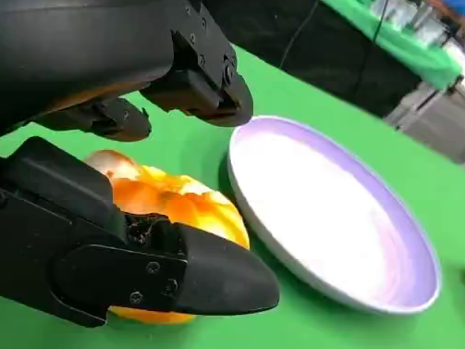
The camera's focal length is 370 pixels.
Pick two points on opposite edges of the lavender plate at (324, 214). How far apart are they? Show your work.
Actual size ≈ 18.5 cm
Edge pixels: (234, 131), (425, 307)
Size in the image = √((425 − 234)² + (307 − 131)²) = 260 px
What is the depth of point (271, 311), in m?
0.21
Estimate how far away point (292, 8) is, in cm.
89.1
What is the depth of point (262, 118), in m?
0.34
